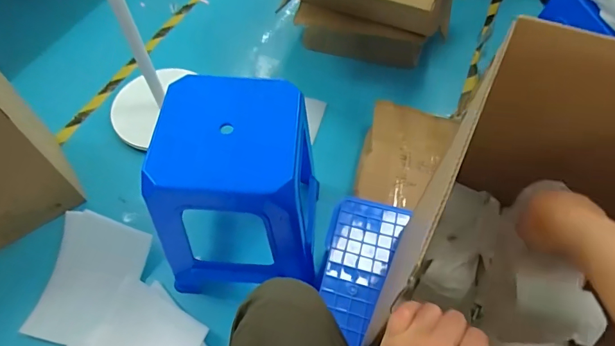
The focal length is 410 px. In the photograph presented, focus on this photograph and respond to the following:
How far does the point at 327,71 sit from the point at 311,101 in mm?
146

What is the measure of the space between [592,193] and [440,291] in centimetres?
23.5

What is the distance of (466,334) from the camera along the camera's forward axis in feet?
1.24

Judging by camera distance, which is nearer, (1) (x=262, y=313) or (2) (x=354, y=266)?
(1) (x=262, y=313)

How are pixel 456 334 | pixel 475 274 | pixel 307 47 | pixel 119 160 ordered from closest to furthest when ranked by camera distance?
1. pixel 456 334
2. pixel 475 274
3. pixel 119 160
4. pixel 307 47

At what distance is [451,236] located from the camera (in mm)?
624

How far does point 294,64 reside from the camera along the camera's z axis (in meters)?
1.55

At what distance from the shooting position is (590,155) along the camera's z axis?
524 mm

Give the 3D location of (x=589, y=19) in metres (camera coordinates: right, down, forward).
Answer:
(0.629, -0.341, 0.910)

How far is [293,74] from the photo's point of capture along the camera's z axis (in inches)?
60.54

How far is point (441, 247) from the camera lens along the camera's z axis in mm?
606

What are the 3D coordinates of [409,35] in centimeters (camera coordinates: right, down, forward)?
(32.8, -44.0, 131.0)

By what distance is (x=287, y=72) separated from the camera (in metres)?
1.53

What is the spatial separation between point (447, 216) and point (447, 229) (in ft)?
0.07

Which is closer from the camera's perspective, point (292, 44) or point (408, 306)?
point (408, 306)

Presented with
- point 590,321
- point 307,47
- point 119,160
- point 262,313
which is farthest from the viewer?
point 307,47

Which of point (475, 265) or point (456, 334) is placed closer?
point (456, 334)

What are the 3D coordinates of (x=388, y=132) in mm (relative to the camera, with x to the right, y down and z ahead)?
(231, -115, 1170)

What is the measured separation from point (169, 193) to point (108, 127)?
71.0 cm

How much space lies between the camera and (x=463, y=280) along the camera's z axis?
0.58m

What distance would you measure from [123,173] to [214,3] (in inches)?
34.52

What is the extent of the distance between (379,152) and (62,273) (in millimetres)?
922

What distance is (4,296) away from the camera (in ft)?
3.51
